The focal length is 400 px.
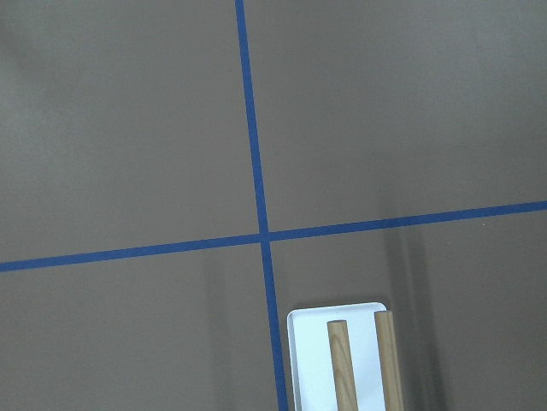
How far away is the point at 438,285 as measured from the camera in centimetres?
43.2

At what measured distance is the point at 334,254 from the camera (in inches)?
17.26

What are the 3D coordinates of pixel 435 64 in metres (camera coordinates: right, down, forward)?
(0.193, -0.171, 0.475)

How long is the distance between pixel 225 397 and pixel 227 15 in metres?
0.439

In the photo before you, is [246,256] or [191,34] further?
[191,34]

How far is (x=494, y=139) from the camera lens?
459 millimetres

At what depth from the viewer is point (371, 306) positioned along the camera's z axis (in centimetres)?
42.4

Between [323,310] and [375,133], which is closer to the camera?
[323,310]

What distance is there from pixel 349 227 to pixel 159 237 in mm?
212

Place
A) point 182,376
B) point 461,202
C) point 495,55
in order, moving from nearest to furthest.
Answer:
point 182,376, point 461,202, point 495,55

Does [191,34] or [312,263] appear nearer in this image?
[312,263]

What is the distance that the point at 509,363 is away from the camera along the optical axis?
41.9 cm

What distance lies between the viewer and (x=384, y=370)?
317mm

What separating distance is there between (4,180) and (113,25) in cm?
22.4

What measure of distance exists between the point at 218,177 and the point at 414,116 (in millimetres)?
239

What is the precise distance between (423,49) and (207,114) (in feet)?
0.889

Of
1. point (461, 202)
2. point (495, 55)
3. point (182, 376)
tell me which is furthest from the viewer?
point (495, 55)

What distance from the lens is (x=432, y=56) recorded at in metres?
0.477

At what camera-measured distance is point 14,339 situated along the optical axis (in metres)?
0.425

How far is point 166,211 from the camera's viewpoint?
1.466ft

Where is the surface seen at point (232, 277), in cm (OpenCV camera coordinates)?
(-4.6, 7.6, 43.5)

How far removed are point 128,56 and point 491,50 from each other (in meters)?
0.438

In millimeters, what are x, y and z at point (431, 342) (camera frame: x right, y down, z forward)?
(167, 143, 423)
